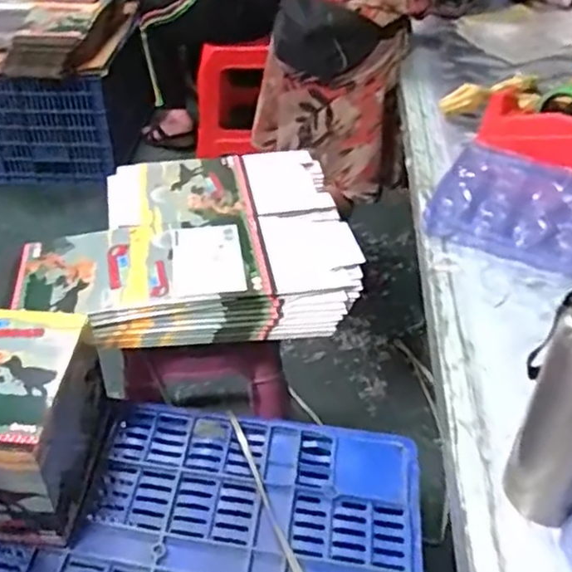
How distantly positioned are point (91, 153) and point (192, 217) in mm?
1154

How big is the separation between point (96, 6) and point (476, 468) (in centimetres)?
181.5

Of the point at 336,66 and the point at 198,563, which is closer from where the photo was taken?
the point at 198,563

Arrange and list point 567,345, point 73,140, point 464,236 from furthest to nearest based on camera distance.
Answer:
point 73,140
point 464,236
point 567,345

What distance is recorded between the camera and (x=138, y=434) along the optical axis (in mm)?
997

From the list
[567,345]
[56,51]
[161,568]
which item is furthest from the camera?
[56,51]

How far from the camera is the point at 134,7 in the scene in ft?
7.434

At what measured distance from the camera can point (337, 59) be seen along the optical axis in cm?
141.3

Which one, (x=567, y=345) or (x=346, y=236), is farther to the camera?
(x=346, y=236)

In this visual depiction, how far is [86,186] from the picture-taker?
218.9 cm

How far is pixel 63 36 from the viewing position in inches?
73.06

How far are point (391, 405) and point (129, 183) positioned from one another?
30.76 inches

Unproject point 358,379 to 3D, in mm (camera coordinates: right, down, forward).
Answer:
(168, 222, 1636)

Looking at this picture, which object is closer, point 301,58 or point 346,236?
point 346,236

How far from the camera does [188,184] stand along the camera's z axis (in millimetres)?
1253

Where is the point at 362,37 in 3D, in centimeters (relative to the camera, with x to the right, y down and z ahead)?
(15.6, -51.4, 136.9)

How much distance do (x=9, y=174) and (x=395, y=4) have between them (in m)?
1.470

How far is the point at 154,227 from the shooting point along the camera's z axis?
1.134m

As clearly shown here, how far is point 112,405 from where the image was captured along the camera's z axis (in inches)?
40.74

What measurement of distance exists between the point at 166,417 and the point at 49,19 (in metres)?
1.405

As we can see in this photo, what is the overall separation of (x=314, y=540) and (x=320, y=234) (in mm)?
493

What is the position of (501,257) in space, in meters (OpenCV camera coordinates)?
(0.286, -0.040, 0.934)

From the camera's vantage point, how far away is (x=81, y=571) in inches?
33.03
